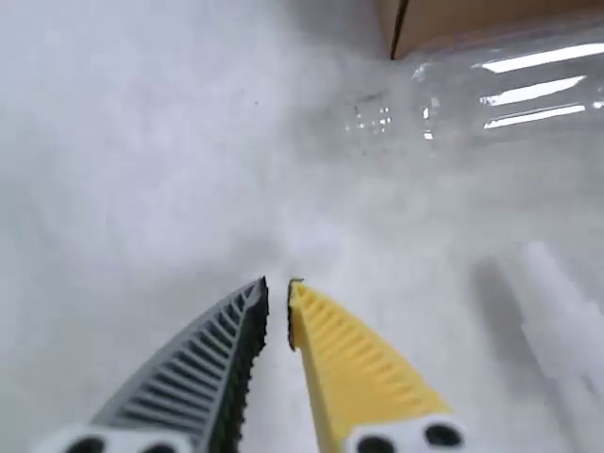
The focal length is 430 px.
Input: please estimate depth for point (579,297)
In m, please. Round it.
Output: 0.14
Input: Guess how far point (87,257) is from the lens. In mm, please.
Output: 153
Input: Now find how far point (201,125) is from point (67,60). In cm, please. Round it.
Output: 6
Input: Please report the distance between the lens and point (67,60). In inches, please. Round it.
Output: 7
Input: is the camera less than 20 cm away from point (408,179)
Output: Yes.
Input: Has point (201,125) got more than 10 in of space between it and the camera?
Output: No.
